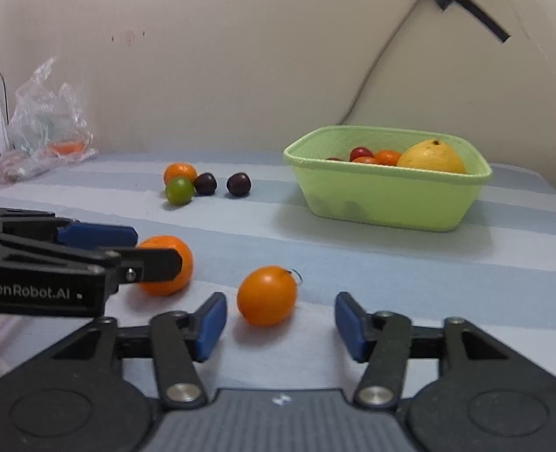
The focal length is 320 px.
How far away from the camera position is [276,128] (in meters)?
0.463

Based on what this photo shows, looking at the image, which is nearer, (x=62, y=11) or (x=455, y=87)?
(x=455, y=87)

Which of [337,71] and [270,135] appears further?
[270,135]

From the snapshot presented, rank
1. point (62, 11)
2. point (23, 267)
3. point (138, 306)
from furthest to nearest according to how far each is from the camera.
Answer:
point (62, 11)
point (138, 306)
point (23, 267)

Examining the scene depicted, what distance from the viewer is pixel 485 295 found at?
0.546ft

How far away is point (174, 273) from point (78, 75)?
59.0 centimetres

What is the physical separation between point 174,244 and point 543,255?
0.886ft

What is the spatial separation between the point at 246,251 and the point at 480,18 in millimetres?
407

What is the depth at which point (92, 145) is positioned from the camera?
0.574m

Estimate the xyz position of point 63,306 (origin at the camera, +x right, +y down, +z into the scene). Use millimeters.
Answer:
(-78, 29, 96)

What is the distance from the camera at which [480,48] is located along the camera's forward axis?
0.315 m

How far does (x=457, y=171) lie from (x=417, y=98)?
0.653ft

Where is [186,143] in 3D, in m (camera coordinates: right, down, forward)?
(-0.155, -0.139, 0.519)

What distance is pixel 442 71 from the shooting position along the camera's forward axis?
35.0 cm

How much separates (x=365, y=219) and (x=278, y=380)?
15.4cm

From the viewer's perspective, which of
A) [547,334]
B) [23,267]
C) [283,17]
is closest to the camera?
[23,267]

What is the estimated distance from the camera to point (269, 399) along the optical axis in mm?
54

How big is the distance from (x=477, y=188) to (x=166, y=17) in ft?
1.607

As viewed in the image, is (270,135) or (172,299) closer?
(172,299)

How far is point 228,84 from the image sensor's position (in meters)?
0.449

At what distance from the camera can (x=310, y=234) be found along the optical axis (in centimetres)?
24.8

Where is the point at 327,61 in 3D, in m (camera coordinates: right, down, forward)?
(0.066, -0.220, 0.393)

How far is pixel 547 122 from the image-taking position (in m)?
0.323
